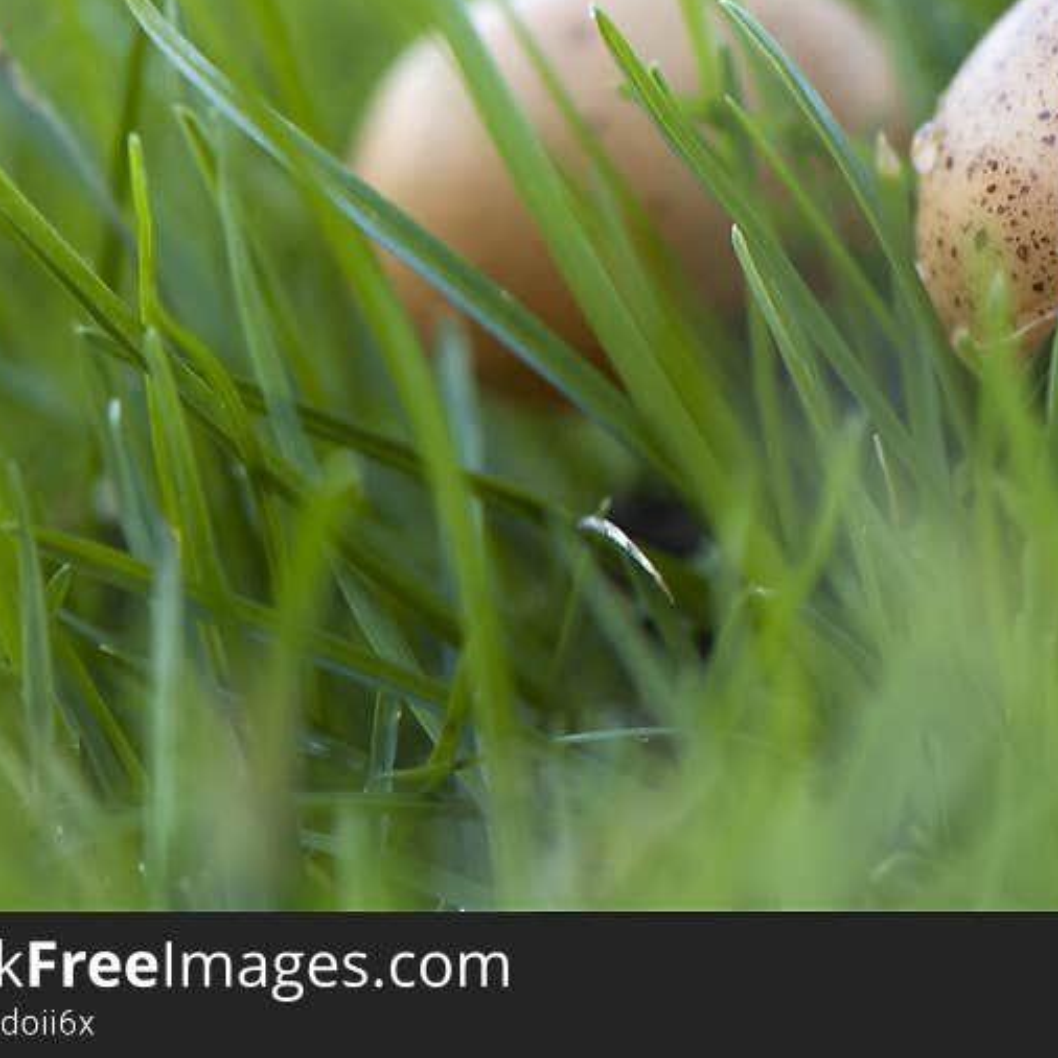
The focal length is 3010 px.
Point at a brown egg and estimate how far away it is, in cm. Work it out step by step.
Position in the image: (559, 21)
Edges: (383, 256), (847, 1)
Apparent size = √((847 − 383)² + (256 − 1)²) = 529 px
True size ≈ 5.0 cm
Depth = focal length × true size ÷ apparent size = 3010 × 5.0 ÷ 529 = 28.4 cm
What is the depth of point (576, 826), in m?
0.215
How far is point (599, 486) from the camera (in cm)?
29.5
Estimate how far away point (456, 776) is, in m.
0.223
